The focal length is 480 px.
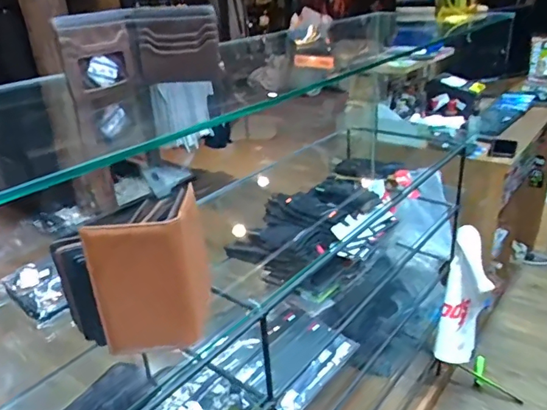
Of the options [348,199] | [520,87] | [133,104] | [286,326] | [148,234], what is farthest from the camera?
[133,104]

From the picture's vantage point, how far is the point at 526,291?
204.5cm

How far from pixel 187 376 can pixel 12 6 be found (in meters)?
2.146

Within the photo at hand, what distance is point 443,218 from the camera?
151.0cm

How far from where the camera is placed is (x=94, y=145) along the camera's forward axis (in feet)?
8.208

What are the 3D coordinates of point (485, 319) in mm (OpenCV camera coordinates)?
(811, 439, 1818)

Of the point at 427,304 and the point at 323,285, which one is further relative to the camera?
the point at 427,304

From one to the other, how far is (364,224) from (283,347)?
33.6cm

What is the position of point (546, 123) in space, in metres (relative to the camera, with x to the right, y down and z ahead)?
(1.013, -0.304, 1.765)

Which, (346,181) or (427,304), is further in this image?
(427,304)

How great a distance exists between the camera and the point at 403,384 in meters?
1.554

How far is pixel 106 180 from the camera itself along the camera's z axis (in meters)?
2.698

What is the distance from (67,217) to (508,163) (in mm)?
2312

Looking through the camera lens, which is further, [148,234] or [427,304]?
[427,304]

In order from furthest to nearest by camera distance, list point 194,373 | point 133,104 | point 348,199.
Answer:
point 133,104
point 348,199
point 194,373

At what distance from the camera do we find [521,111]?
170.9 centimetres

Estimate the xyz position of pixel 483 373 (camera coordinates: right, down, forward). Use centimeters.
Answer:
(68.5, 55.0, 154.8)

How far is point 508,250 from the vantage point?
2.190 meters

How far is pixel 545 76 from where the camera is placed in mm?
1782

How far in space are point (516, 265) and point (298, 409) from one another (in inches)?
64.89

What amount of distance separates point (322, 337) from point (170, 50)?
0.752m

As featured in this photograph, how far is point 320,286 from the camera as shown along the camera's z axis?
112.0 cm

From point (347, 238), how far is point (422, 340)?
2.439ft
